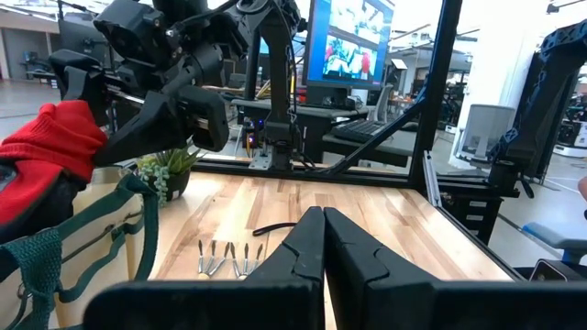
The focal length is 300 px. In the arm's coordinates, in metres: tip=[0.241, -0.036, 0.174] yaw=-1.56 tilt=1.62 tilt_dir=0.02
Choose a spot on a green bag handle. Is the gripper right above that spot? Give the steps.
Green bag handle: at (33, 250)
Spot straight below the gripper: below the picture
Gap right in the picture ≈ -0.149 m
Gap up in the picture ≈ 0.039 m
Picture right, in the arm's axes = (cos(yaw), sin(yaw)) = (cos(-1.56), sin(-1.56)) = (0.011, -1.000)
Picture up, in the arm's axes = (-sin(yaw), cos(yaw)) = (1.000, 0.011)
Move = gap right · picture right + gap up · picture up = -0.149 · (0.011, -1.000) + 0.039 · (1.000, 0.011) = (0.037, 0.149) m
Goal = tip + move = (0.241, -0.036) + (0.037, 0.149) = (0.278, 0.113) m
Distance to move = √(0.037² + 0.149²) = 0.154 m
Lined up (within 0.02 m)? 0.154 ≥ 0.02, so no
